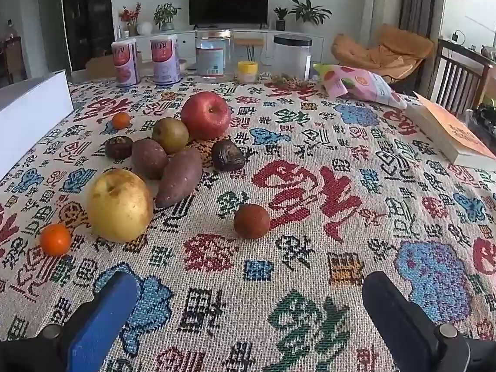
Tell me which of the small brown fruit @ (251, 221) and the book @ (457, 139) is more distant from the lens.
Answer: the book
Tell me which of the yellow apple @ (119, 205) and the red apple @ (206, 115) is more distant from the lens.
Answer: the red apple
Tell me which of the brown-green pear @ (170, 134) and the snack bag @ (363, 84) is more distant from the lens.
Answer: the snack bag
I'm wondering whether the small brown fruit @ (251, 221) is less wide than 7 centimeters. (Y/N)
Answer: Y
